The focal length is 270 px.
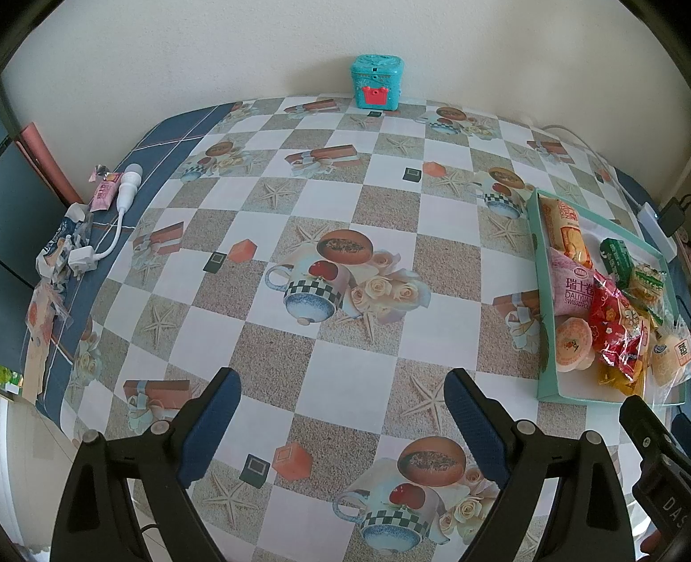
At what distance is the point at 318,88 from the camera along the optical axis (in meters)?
0.44

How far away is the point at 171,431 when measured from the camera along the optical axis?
0.06 m

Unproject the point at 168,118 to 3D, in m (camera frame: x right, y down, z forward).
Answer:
(-0.465, -0.444, 0.518)

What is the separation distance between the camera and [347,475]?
16.0 centimetres

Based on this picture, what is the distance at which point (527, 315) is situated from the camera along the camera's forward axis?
0.21 meters

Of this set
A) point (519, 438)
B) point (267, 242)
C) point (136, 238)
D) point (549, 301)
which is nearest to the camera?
point (519, 438)

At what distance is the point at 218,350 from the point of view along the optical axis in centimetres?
21.5

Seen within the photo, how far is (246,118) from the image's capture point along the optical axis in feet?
1.39

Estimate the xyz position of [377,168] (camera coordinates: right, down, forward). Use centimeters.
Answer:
(3.9, -13.8, 31.3)

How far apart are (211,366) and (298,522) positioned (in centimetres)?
14.9

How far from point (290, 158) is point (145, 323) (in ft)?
0.89

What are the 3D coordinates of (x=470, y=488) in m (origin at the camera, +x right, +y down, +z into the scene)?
(0.096, 0.154, 0.145)

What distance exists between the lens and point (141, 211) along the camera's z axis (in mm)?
324

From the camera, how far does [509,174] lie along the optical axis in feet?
0.99

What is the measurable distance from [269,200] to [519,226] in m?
0.29

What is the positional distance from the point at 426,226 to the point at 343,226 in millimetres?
84

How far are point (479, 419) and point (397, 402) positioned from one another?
0.390 feet

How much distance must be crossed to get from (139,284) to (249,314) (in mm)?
164

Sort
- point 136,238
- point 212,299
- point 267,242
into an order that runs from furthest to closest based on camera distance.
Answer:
point 136,238
point 267,242
point 212,299

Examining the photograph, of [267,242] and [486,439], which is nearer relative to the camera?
[486,439]

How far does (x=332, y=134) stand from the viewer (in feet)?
1.18

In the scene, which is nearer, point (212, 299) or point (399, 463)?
point (399, 463)

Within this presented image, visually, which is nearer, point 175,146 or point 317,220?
point 317,220
